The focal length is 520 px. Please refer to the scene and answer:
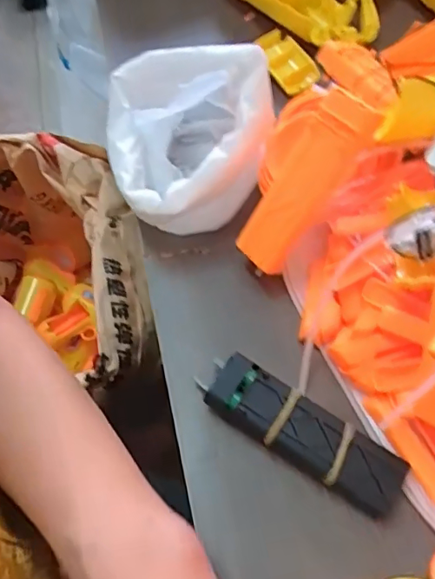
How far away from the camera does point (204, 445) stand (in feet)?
0.96

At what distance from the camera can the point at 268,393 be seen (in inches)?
11.15

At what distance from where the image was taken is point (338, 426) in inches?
10.97

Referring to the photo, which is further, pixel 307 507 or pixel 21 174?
pixel 21 174

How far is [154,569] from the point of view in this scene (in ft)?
0.69

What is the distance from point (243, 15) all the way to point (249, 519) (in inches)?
16.33

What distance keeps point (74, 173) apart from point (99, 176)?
0.03m

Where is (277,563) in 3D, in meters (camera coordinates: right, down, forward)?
(0.030, 0.139, 0.266)

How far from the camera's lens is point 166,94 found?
380 millimetres

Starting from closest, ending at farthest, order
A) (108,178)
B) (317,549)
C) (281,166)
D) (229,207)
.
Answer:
1. (317,549)
2. (281,166)
3. (229,207)
4. (108,178)

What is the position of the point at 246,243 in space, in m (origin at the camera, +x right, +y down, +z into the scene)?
(0.017, -0.028, 0.322)

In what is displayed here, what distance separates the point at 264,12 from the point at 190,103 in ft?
0.46

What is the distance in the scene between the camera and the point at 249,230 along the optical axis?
1.045ft

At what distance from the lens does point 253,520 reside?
27.5 cm

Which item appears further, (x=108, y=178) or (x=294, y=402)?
(x=108, y=178)

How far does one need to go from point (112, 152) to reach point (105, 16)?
0.65 meters

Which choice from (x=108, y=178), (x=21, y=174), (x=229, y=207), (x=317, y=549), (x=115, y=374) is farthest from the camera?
(x=21, y=174)

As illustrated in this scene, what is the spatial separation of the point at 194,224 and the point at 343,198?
9.5 centimetres

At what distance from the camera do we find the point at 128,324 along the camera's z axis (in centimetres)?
51.3

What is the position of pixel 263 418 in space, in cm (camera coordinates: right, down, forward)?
(2.4, 6.8, 27.7)

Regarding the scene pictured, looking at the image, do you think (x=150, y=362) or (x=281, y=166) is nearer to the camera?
(x=281, y=166)

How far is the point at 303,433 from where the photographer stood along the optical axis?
27.3 centimetres

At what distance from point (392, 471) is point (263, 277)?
0.14 m
